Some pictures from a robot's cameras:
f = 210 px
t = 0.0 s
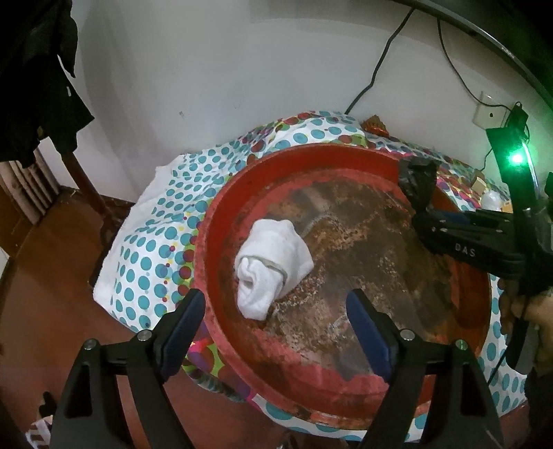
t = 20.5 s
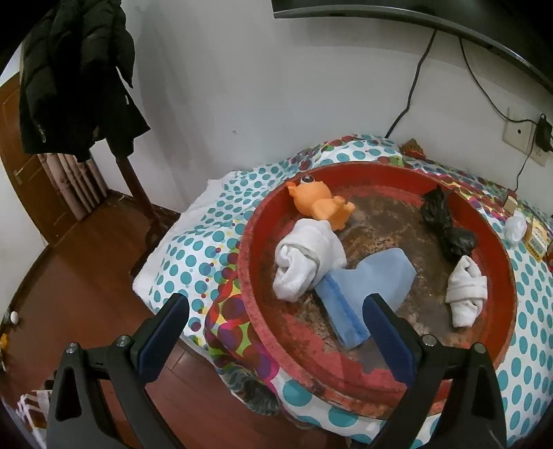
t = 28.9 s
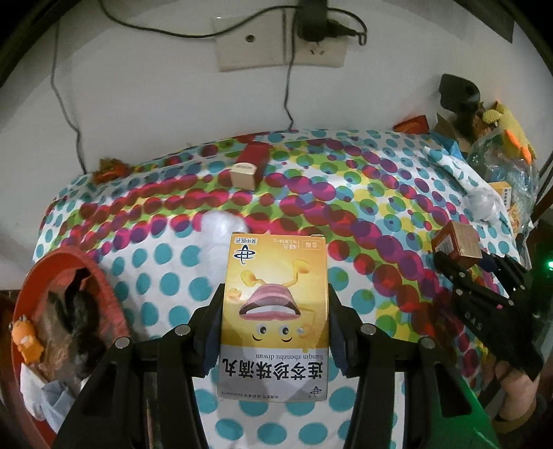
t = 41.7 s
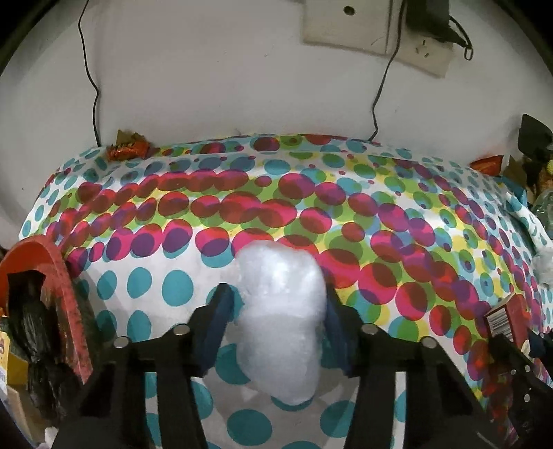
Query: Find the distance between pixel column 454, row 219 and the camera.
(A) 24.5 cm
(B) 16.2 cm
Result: B
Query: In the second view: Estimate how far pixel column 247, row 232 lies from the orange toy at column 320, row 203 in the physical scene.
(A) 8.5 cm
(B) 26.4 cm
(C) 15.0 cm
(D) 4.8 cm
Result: A
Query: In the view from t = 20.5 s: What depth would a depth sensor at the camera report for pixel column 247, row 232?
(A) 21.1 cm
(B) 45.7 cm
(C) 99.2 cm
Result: A
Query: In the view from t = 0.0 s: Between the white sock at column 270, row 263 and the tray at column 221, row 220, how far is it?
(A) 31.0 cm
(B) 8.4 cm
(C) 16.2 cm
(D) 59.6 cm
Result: B
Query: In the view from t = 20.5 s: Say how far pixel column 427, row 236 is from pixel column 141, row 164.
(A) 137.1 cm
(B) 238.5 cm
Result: A
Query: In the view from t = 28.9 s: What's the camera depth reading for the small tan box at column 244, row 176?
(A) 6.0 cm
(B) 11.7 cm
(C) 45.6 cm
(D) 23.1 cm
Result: D
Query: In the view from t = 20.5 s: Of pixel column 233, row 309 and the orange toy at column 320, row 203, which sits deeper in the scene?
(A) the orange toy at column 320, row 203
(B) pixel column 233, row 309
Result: A
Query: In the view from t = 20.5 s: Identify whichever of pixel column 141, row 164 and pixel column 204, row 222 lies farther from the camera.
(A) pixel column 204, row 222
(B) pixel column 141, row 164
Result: B
